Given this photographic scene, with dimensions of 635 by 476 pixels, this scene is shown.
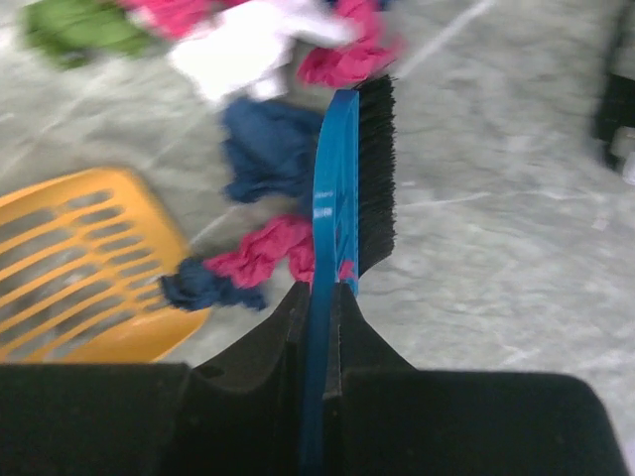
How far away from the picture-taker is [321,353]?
86 mm

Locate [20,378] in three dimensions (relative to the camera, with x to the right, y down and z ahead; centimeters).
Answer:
(-2.4, 1.1, 3.5)

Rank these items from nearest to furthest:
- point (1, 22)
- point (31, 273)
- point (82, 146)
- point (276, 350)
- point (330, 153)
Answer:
point (276, 350), point (330, 153), point (1, 22), point (82, 146), point (31, 273)

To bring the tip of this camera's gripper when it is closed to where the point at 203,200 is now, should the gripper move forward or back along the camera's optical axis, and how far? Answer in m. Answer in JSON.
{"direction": "forward", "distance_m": 0.054}

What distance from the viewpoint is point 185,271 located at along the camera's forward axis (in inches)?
8.39

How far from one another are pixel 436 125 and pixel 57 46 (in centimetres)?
15.2

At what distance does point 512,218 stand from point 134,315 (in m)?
0.214

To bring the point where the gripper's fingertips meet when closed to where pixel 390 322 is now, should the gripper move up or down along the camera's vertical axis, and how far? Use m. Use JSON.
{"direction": "down", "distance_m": 0.035}

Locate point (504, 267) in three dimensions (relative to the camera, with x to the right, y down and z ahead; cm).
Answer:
(11.4, 1.8, 25.6)

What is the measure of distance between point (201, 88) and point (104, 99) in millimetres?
39

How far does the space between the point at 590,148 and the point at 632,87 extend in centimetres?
4.6

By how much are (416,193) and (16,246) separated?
19.0 centimetres

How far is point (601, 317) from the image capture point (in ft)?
0.983

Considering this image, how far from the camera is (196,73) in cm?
15.7

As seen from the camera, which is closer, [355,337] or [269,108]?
[355,337]

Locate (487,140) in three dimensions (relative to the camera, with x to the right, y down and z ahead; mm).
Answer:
(83, -48, 206)

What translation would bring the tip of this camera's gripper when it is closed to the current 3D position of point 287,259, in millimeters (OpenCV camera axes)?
(-17, -7, 79)

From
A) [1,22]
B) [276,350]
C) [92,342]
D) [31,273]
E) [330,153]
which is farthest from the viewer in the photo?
[92,342]

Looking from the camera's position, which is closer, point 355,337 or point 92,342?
point 355,337

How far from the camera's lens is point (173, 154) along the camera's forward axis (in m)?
0.189

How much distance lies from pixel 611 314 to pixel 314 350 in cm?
30.2

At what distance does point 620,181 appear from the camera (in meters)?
0.232

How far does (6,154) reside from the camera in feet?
0.588

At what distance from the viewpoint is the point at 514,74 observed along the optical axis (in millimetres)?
190

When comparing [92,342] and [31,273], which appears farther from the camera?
[92,342]

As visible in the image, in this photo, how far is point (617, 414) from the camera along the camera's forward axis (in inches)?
15.13

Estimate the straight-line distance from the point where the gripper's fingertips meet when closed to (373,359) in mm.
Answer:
69
